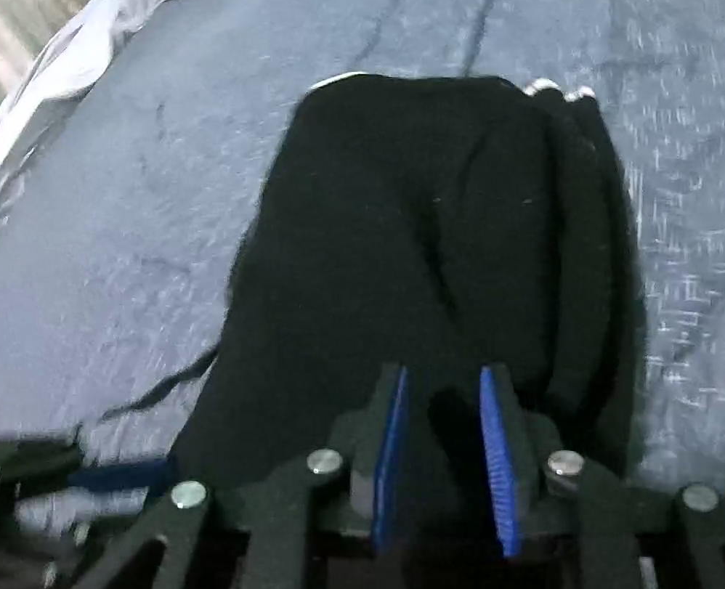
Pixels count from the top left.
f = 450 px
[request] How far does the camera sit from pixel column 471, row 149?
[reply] It's roughly 19.5 cm from the lens.
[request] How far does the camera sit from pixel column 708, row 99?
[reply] It's roughly 18.5 cm from the lens.
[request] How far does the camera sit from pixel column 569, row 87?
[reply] It's roughly 23.8 cm from the lens.
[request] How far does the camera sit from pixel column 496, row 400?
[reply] It's roughly 9.5 cm from the lens.
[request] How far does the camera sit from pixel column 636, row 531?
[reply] It's roughly 5.7 cm from the lens.
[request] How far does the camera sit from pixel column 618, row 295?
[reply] It's roughly 16.4 cm from the lens.
